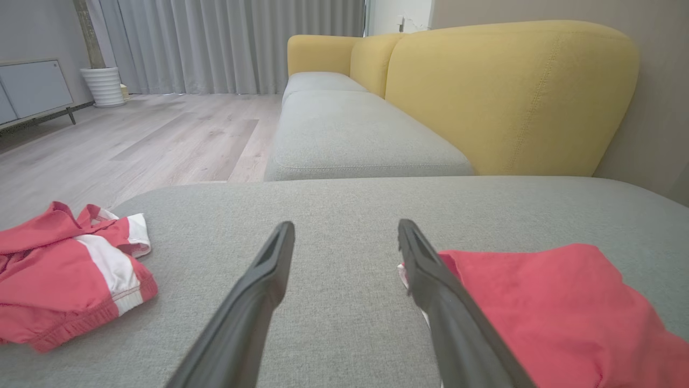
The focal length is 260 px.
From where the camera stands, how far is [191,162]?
1466mm

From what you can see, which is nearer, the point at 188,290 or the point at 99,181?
the point at 188,290

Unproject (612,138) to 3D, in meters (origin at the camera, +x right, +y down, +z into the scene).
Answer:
(0.721, -0.179, 0.671)

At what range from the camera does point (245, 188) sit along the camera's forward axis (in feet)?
1.504

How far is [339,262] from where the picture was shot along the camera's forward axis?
0.290 metres

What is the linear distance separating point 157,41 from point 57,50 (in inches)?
43.48

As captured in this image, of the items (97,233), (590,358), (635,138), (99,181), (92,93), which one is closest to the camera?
(590,358)

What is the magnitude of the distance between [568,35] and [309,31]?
3399 mm

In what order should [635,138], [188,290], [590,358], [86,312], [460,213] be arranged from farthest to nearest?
[635,138] → [460,213] → [188,290] → [86,312] → [590,358]

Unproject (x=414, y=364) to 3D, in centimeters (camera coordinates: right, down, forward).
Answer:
(5.5, 12.6, 20.5)

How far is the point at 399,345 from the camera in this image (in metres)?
0.216

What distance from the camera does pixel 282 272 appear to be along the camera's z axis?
0.085 metres

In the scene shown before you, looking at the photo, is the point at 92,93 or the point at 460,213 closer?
the point at 460,213

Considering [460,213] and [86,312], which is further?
[460,213]

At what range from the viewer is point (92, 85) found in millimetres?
2518

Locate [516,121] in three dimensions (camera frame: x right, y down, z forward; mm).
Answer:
(420, -205, 631)

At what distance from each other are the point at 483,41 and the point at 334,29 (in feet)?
10.276

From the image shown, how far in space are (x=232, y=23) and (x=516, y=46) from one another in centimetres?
351.0

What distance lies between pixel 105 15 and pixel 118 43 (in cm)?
30.1

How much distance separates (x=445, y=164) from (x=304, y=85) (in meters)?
1.368

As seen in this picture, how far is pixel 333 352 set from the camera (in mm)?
210

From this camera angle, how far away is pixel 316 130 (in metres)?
0.792

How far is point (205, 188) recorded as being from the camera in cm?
46.4
